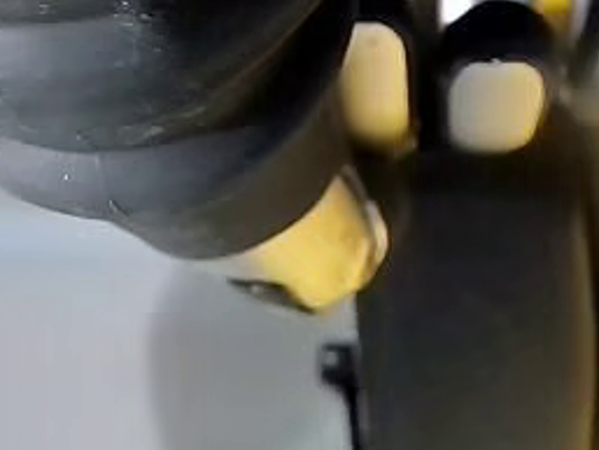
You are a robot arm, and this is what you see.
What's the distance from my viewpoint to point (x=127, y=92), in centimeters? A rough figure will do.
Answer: around 6 cm
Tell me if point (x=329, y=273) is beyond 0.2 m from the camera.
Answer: no
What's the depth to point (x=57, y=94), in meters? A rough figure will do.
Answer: around 0.06 m
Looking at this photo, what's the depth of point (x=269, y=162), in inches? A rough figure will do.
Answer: around 3 in
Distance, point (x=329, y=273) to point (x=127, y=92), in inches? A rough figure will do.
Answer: around 2 in
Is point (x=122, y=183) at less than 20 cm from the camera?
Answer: yes
